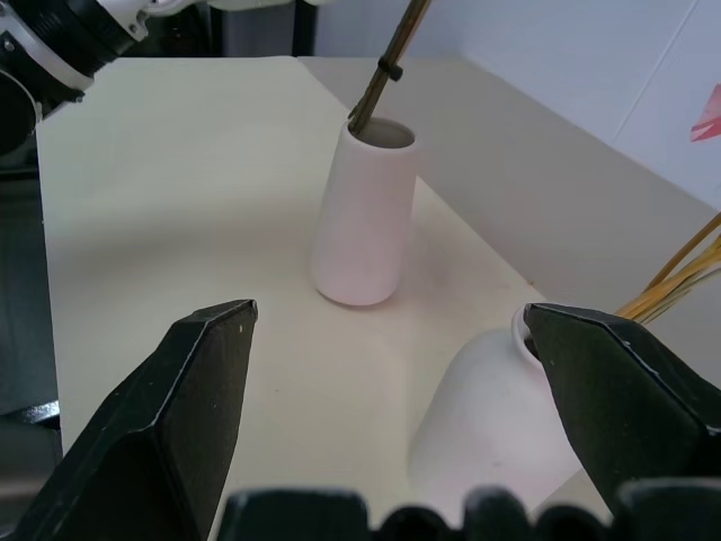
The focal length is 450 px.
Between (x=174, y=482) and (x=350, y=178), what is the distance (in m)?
0.251

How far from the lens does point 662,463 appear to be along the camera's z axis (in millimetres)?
62

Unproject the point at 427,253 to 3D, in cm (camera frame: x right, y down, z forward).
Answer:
(7.4, -1.7, 45.2)

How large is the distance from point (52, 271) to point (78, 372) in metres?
0.106

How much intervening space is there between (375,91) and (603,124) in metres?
0.564

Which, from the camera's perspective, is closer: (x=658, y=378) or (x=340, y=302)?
(x=658, y=378)

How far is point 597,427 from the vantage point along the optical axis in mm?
77

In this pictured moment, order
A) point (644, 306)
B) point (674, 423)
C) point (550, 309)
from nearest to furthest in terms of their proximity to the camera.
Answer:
point (674, 423), point (550, 309), point (644, 306)

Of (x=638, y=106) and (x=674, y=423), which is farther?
(x=638, y=106)

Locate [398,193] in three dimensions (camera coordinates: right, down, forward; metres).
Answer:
(0.030, -0.053, 0.310)

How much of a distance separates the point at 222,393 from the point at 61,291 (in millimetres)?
328

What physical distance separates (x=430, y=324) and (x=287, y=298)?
124 millimetres

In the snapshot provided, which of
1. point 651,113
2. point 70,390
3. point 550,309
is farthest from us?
point 651,113

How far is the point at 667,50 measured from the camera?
1.954 feet

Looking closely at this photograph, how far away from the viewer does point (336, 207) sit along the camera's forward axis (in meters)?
0.314

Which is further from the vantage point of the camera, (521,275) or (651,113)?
(651,113)

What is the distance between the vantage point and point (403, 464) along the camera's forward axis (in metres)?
0.283

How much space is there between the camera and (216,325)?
0.078 metres

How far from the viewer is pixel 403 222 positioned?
1.107ft

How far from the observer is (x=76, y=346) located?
1.002 ft

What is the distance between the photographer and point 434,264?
1.450ft

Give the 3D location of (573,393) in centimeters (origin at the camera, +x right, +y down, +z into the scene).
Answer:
(4.2, 2.4, 8.4)

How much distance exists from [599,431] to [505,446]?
133mm
